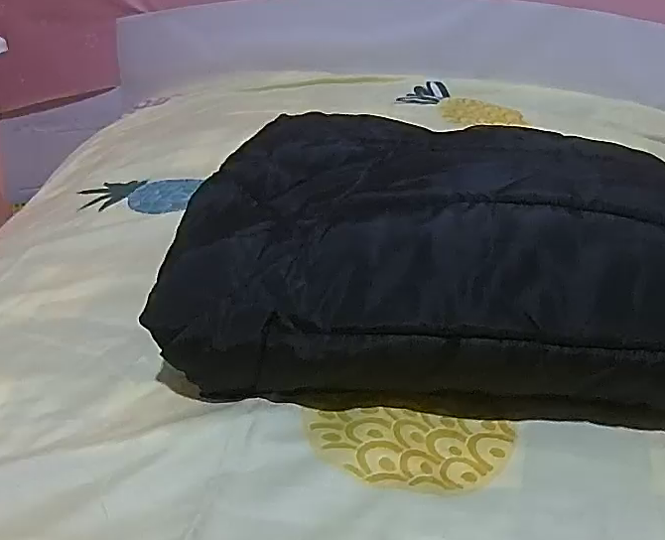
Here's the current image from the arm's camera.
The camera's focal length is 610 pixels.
the point at 315,426–the point at 462,340 distance (meters): 0.091
real distance the point at 117,480 to the point at 269,324 (meters): 0.111
the point at 244,425 → the point at 120,191 length (meters): 0.383
the point at 244,425 observed depth (meters): 0.319
estimated depth of the point at 269,324 (meters): 0.310
